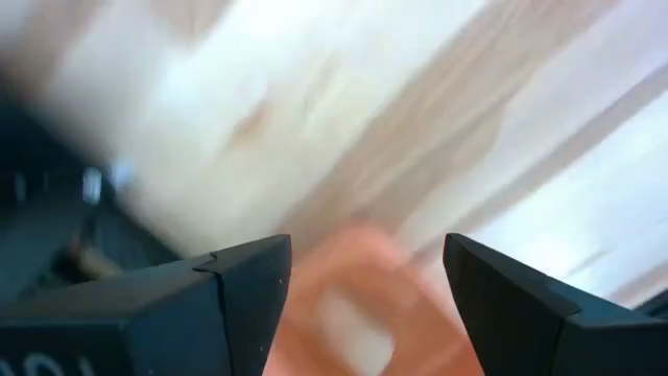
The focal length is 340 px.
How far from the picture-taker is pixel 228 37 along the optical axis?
0.599 feet

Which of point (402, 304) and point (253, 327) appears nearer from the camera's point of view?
point (253, 327)

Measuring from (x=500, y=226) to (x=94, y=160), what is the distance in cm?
26.1

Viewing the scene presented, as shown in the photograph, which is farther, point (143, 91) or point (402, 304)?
point (402, 304)

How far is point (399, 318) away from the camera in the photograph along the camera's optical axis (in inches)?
9.87

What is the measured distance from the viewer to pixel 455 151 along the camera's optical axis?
0.682 ft

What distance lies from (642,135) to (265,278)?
248mm

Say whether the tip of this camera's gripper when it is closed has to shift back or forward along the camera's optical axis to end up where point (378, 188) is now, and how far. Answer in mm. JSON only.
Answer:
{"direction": "forward", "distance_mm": 105}

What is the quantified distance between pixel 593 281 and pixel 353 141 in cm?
20.6

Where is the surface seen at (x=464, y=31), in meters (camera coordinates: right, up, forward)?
(0.070, 0.088, 0.184)

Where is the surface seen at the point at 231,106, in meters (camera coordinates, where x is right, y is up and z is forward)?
(-0.061, 0.049, 0.195)

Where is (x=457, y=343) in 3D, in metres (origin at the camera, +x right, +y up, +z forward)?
(0.093, -0.118, 0.261)

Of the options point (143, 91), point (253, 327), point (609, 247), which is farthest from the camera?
point (609, 247)

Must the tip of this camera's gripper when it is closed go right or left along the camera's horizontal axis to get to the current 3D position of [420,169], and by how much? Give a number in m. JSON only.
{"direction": "right", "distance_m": 0.042}

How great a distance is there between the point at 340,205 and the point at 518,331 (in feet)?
0.51

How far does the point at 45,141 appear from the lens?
0.582 ft

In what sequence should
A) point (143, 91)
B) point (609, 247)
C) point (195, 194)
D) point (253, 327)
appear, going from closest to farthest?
point (253, 327) → point (143, 91) → point (195, 194) → point (609, 247)

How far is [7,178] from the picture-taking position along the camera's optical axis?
0.17 meters

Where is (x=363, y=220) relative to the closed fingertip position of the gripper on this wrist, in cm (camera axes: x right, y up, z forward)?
(0.7, 0.0, 11.3)

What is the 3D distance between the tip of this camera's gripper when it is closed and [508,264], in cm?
4.2

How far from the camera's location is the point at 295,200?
0.709 ft

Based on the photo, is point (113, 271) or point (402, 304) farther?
point (402, 304)

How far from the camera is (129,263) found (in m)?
0.21

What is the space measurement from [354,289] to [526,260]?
0.404 ft

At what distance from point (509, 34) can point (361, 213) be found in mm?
133

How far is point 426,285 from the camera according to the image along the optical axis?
24.1cm

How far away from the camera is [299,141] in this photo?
0.20m
